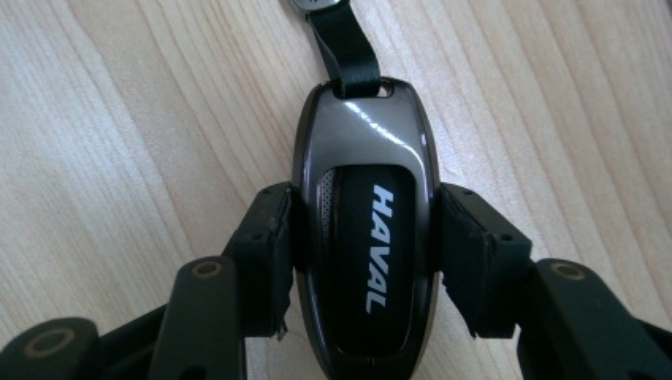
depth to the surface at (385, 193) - 8.3 cm
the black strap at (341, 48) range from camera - 7.9 cm
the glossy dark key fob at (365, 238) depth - 8.5 cm
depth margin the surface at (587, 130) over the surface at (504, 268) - 4.5 cm
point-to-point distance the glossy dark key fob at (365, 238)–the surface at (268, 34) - 7.0 cm
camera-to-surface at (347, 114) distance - 7.7 cm
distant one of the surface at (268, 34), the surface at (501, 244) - The surface at (268, 34)
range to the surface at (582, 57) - 11.0 cm
